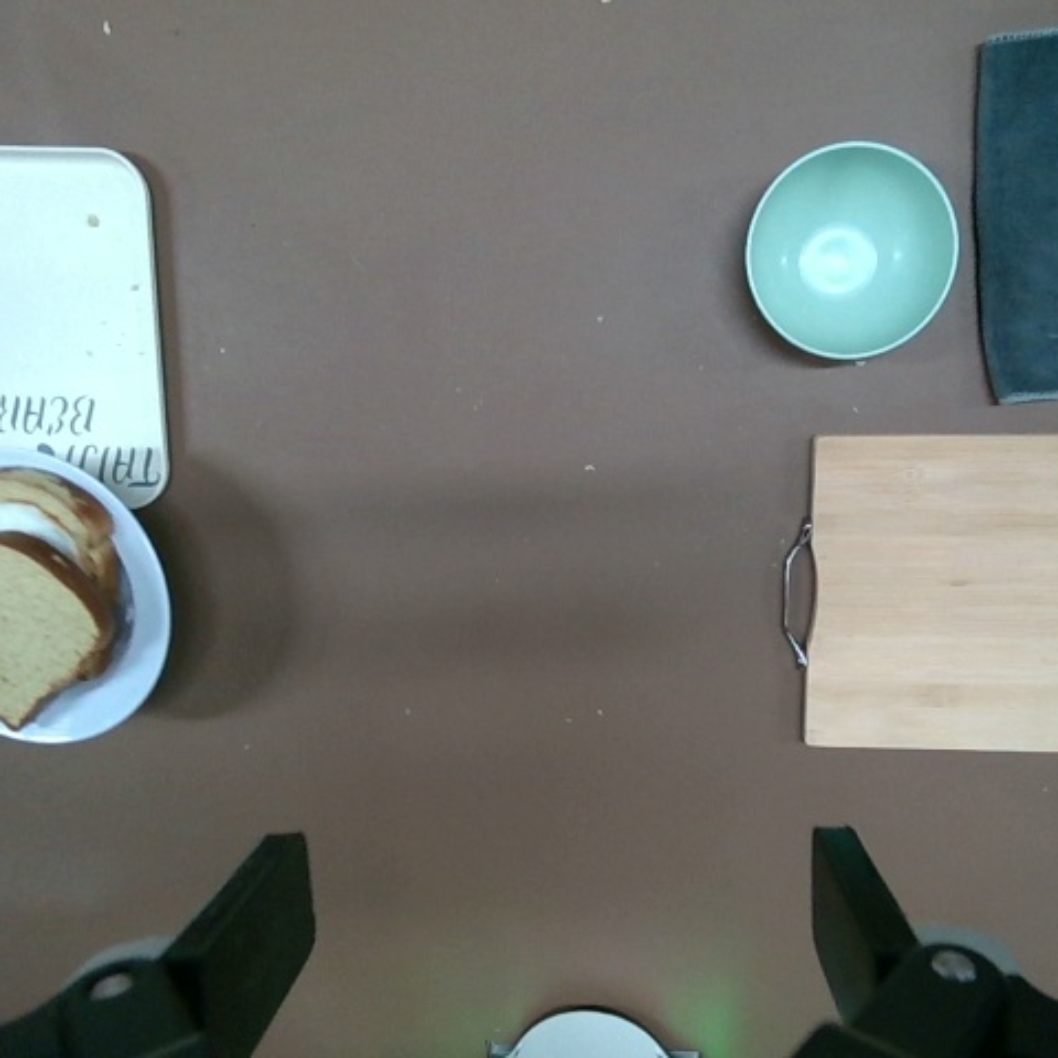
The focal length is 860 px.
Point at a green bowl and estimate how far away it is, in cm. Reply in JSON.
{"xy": [851, 236], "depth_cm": 58.1}
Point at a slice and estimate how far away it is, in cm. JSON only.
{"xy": [9, 618], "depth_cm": 60.7}
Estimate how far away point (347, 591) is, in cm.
67.1
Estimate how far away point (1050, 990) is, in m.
0.685
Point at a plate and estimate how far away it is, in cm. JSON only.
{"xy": [93, 706], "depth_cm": 67.3}
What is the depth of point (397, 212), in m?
0.612
